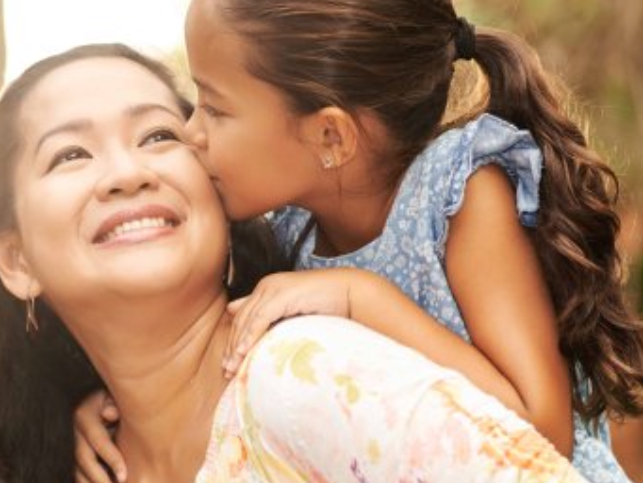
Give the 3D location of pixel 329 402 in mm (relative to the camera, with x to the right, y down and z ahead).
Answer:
(8, 174, 2077)

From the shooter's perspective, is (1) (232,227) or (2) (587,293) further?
(1) (232,227)

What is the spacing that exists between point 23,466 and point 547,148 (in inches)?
35.1

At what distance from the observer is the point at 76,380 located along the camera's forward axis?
2926 millimetres

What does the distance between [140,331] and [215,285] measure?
124 mm

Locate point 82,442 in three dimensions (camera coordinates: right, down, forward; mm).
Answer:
(-346, 291, 2766)

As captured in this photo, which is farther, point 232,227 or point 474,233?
point 232,227

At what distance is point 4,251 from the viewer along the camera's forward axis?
2788 mm

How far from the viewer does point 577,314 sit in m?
2.42

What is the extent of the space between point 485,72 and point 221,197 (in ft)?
1.30

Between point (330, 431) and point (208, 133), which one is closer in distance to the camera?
point (330, 431)

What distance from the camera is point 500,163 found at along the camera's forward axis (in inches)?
97.5

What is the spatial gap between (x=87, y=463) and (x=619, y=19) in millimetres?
3191

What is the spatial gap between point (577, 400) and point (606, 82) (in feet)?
10.7

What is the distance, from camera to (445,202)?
2431 millimetres

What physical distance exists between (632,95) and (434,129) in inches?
124

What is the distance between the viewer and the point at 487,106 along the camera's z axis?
2.60 metres

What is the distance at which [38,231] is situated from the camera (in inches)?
102

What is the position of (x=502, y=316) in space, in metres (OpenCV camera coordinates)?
(0.22, 0.09, 2.36)

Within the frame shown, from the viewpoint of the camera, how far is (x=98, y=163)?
8.44 feet

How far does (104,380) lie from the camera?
2714 mm
